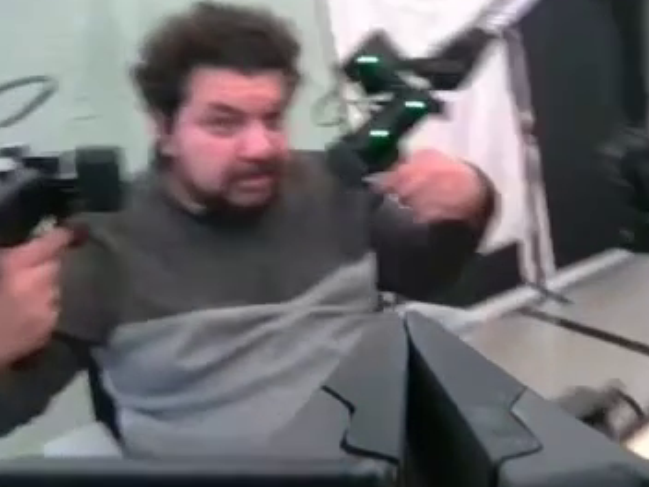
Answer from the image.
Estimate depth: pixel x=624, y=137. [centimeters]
80.8
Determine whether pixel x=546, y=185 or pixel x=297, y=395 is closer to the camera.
pixel x=297, y=395
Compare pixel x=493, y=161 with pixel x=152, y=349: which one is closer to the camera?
pixel x=152, y=349
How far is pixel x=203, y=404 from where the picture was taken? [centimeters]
79.5
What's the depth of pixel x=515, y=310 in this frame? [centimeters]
282.0
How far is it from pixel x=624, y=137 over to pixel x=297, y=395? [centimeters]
57.1
